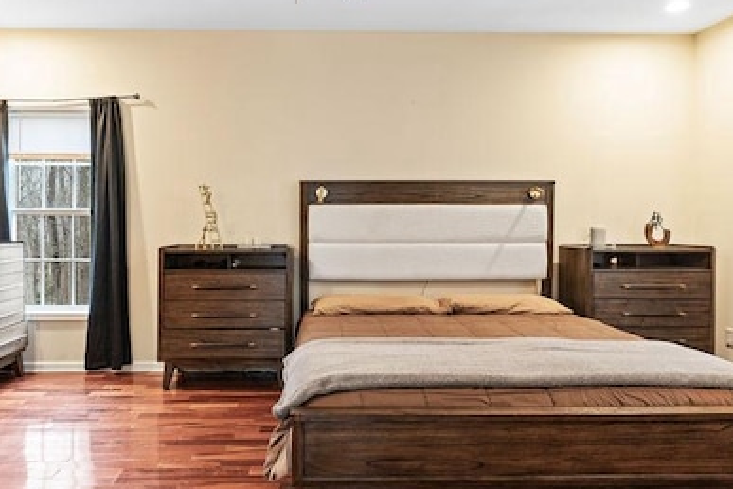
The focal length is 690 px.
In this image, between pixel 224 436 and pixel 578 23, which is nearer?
pixel 224 436

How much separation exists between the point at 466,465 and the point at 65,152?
13.8 feet

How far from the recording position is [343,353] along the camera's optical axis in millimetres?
3132

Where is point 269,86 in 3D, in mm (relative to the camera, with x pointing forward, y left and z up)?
(5380, 764, 1245)

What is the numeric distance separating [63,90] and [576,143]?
4057 millimetres

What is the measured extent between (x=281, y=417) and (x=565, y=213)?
3538 mm

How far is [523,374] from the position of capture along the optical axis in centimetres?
286

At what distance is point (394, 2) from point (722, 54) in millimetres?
2529

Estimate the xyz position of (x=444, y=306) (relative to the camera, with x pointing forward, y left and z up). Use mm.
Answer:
(4899, -539, -431)

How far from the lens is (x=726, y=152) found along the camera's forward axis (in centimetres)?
525

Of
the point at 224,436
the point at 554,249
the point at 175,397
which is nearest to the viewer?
the point at 224,436

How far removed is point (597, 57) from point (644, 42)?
398mm

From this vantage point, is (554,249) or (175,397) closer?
(175,397)

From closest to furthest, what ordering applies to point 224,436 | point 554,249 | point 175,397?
point 224,436 → point 175,397 → point 554,249

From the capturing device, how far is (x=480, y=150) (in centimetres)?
551

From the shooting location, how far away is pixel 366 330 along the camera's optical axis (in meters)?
4.07

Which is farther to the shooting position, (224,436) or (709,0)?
(709,0)

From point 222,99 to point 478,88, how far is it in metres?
2.02

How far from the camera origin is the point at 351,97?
17.8 ft

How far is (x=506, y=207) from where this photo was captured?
5409mm

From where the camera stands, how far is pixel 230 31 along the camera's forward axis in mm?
5332

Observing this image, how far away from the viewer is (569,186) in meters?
5.56

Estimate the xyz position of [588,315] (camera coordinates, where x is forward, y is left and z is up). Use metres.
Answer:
(5.05, -1.58, -0.51)
